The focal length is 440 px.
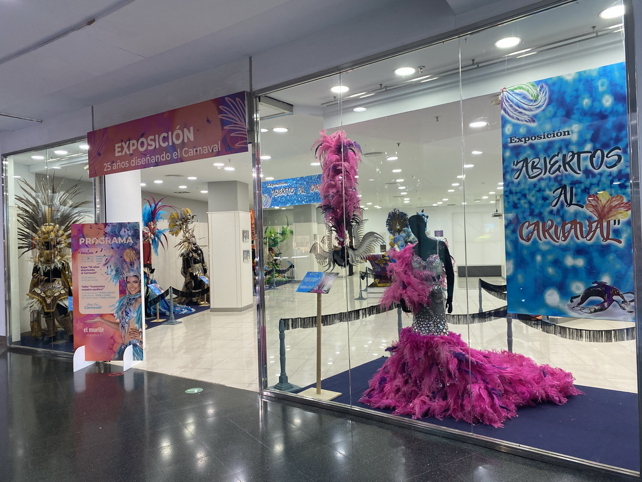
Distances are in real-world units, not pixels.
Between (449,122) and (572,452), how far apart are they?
242 cm

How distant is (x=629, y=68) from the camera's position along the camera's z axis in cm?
269

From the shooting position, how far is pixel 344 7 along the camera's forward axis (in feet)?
11.8

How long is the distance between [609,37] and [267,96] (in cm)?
288

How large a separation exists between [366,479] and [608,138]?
2.62 meters

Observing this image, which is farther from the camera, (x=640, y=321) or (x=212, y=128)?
(x=212, y=128)

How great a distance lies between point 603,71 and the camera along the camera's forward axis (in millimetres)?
2824

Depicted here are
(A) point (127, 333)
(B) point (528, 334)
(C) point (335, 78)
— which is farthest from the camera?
(A) point (127, 333)

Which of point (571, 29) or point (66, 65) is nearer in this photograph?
point (571, 29)

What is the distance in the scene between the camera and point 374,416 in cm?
369

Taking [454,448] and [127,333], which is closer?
[454,448]

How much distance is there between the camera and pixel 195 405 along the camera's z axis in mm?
4234

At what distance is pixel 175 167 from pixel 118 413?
18.8ft

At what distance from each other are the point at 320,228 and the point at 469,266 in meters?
1.40

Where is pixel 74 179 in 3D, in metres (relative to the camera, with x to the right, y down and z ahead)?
(-3.49, -0.87, 6.26)

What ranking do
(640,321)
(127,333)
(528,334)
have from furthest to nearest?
(127,333), (528,334), (640,321)

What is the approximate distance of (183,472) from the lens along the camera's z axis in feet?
9.62

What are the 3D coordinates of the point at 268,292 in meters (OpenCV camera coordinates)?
(-0.53, 0.52, 4.46)

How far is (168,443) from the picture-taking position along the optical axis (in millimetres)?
3393

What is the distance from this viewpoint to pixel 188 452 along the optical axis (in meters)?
3.21

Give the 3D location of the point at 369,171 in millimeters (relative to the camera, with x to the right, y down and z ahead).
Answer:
(422, -601, 3838)

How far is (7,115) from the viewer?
241 inches

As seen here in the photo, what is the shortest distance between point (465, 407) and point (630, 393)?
1098 millimetres
